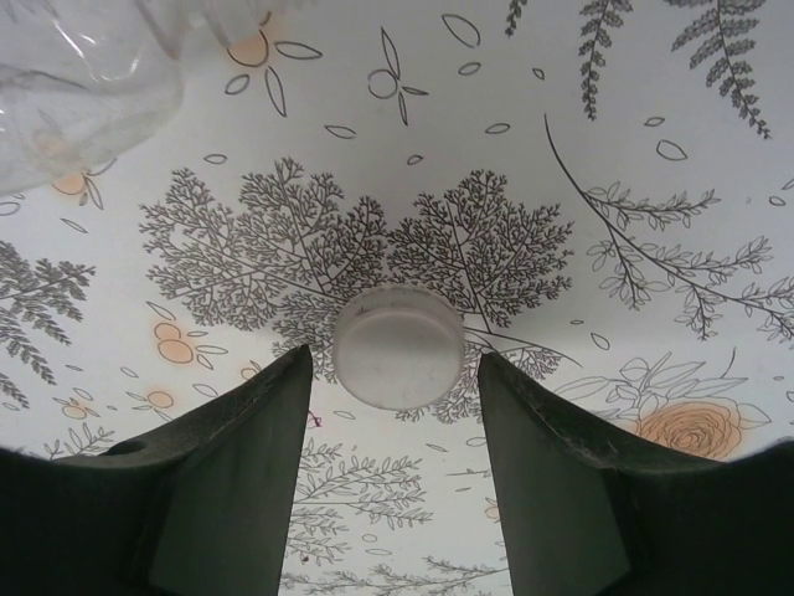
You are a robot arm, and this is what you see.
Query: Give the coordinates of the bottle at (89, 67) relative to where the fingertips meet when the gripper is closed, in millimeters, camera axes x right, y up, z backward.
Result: (-70, 72, 37)
